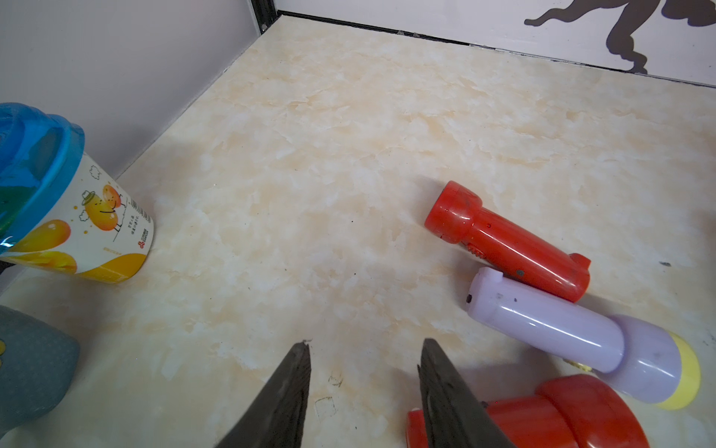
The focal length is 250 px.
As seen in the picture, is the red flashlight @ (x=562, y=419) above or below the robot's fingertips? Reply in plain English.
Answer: In the picture, the red flashlight @ (x=562, y=419) is below the robot's fingertips.
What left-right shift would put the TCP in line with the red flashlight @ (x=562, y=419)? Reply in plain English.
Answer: 10.9 cm to the right.
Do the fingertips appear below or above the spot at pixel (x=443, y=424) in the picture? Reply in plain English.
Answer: In the picture, the fingertips are above the spot at pixel (x=443, y=424).
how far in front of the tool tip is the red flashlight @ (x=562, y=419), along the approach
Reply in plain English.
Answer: 1.2 cm in the pointing direction.
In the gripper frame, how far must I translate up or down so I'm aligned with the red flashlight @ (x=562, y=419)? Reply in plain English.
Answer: Just 6.5 cm down.
